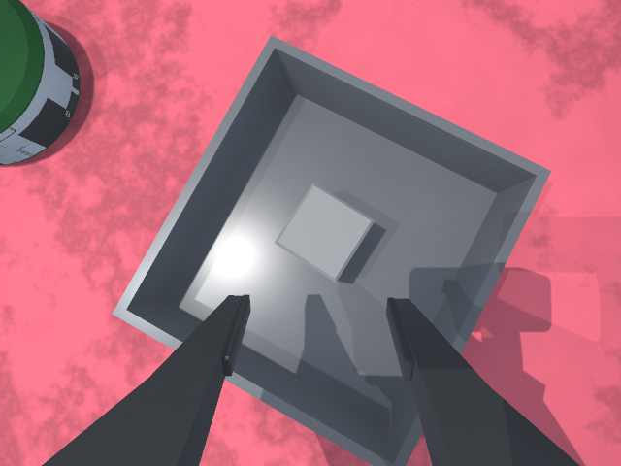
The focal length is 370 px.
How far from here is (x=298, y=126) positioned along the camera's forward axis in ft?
0.647

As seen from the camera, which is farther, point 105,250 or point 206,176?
point 105,250

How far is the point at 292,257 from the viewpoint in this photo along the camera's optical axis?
0.624 feet

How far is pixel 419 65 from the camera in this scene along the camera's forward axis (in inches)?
7.91

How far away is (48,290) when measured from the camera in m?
0.197

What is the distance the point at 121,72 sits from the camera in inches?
8.19

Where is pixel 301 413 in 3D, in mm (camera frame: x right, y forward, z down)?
(-4, 148, 72)

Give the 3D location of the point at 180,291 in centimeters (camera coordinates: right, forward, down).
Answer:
(-6.7, 19.1, 3.0)

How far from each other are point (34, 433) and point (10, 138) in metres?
0.149

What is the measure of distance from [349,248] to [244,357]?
0.072 metres

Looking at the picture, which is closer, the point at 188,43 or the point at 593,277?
the point at 593,277

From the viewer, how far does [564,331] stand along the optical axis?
184mm

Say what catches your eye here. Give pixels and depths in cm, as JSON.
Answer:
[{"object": "tray", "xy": [411, 249], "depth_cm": 18.8}, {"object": "block", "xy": [324, 232], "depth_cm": 15.9}]

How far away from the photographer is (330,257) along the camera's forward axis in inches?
6.22

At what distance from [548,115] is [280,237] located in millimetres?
156

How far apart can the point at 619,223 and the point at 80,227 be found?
0.281m

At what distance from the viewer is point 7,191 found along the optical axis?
204mm
